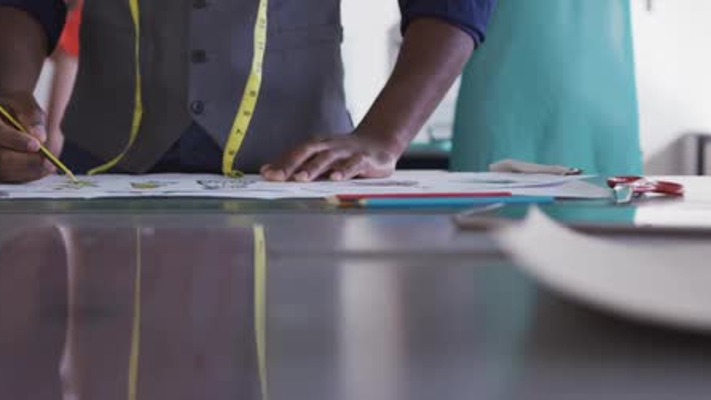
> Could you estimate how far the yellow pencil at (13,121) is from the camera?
5.1 ft, roughly.
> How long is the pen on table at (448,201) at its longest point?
Around 0.6 ft, longest side.
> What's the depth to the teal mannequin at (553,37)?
That's 7.7 ft.
